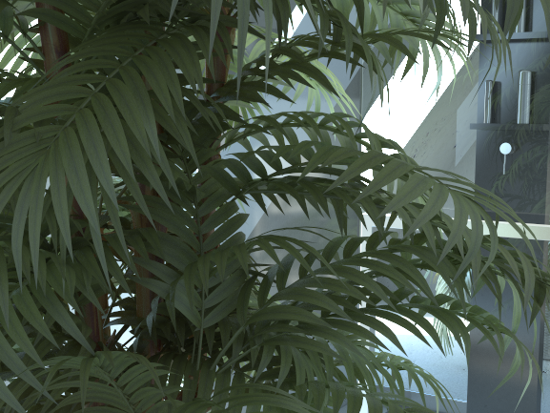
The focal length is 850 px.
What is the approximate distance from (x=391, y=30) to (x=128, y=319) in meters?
0.44

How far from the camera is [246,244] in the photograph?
0.80 m

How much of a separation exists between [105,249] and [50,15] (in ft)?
0.72

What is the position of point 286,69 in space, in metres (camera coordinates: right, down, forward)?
(0.01, -0.14, 0.89)

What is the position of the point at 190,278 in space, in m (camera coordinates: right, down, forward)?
(-0.08, 0.07, 0.79)

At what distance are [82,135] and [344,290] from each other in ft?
0.98

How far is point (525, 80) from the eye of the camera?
187cm

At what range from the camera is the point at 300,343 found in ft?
2.74

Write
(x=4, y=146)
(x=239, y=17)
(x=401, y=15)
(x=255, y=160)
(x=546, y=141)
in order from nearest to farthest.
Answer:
(x=239, y=17) → (x=4, y=146) → (x=255, y=160) → (x=401, y=15) → (x=546, y=141)

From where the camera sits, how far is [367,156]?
0.65 meters

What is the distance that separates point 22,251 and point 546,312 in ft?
4.78

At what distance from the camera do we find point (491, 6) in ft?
6.24

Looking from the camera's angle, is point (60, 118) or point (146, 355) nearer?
point (60, 118)

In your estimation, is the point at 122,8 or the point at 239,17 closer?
the point at 239,17

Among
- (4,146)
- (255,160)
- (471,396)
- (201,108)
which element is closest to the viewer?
(4,146)

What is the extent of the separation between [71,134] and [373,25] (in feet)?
2.35

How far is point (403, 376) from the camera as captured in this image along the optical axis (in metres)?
2.09

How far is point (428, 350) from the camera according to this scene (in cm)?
205

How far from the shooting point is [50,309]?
75cm

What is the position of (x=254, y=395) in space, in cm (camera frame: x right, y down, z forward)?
(-2, 17, 77)

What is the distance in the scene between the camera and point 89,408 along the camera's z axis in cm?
84

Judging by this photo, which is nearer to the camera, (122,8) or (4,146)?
(4,146)

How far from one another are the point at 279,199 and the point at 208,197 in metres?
1.29
